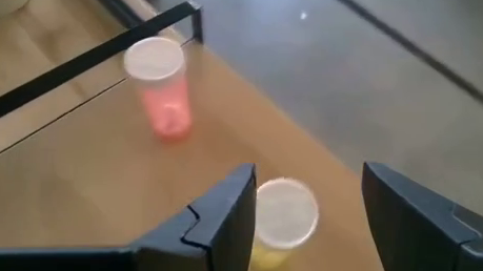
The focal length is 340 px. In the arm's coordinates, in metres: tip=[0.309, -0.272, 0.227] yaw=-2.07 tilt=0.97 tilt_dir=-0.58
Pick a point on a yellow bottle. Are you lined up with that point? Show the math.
Yellow bottle: pixel (281, 216)
Going straight down, the gripper lands at: (303, 202)
Error right in the picture ~ -0.008 m
Error up in the picture ~ -0.006 m
Picture right, in the arm's axes = (cos(yaw), sin(yaw)) = (cos(-2.07), sin(-2.07)) = (-0.479, -0.878)
Picture up, in the arm's axes = (-sin(yaw), cos(yaw)) = (0.878, -0.479)
Move = error right * picture right + error up * picture up = -0.008 * (-0.479, -0.878) + (-0.006) * (0.878, -0.479) = (-0.001, 0.010) m
Target = tip + move = (0.309, -0.272) + (-0.001, 0.010) = (0.308, -0.262) m
Distance to move = sqrt((-0.001)**2 + 0.010**2) = 0.010 m
Lined up (within 0.02 m)? 0.010 < 0.02, so yes
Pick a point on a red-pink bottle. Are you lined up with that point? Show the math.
Red-pink bottle: pixel (162, 85)
Going straight down, the gripper lands at: (303, 202)
Error right in the picture ~ -0.063 m
Error up in the picture ~ 0.053 m
Picture right, in the arm's axes = (cos(yaw), sin(yaw)) = (cos(-2.07), sin(-2.07)) = (-0.479, -0.878)
Picture up, in the arm's axes = (-sin(yaw), cos(yaw)) = (0.878, -0.479)
Move = error right * picture right + error up * picture up = -0.063 * (-0.479, -0.878) + 0.053 * (0.878, -0.479) = (0.077, 0.030) m
Target = tip + move = (0.309, -0.272) + (0.077, 0.030) = (0.386, -0.242) m
Distance to move = sqrt(0.077**2 + 0.030**2) = 0.083 m
Lined up (within 0.02 m)? 0.083 >= 0.02, so no
